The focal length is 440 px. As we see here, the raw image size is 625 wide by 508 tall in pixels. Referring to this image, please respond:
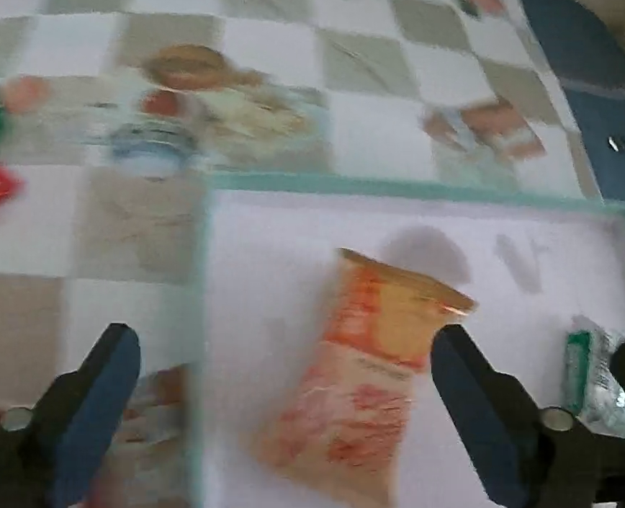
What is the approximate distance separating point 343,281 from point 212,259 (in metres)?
0.062

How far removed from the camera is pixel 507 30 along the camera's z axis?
33.9cm

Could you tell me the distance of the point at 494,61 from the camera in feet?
1.030

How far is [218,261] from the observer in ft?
0.670

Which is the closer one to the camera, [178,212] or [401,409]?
[401,409]

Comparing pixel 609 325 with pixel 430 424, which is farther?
pixel 609 325

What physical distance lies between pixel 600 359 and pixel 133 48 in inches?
13.23

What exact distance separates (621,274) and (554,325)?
0.088 metres

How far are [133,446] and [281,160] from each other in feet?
0.533

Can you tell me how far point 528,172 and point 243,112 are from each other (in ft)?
0.640

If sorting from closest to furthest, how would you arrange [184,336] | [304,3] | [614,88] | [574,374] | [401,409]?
[401,409] → [184,336] → [574,374] → [304,3] → [614,88]

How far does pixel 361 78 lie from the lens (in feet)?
0.885

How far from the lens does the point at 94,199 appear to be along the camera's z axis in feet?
0.663

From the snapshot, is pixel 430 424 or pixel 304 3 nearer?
pixel 430 424

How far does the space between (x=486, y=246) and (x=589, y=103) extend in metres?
0.222

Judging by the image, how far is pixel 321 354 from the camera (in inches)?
6.79

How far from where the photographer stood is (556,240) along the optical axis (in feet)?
0.856

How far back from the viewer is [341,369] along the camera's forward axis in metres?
0.168

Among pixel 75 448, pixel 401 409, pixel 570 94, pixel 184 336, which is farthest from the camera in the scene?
pixel 570 94

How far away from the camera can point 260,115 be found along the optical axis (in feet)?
0.793

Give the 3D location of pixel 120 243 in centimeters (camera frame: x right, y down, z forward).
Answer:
(-9.2, -0.4, 19.9)

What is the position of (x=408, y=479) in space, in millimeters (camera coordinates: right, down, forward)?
(47, 109, 190)

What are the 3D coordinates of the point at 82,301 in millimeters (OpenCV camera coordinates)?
(-106, 24, 185)
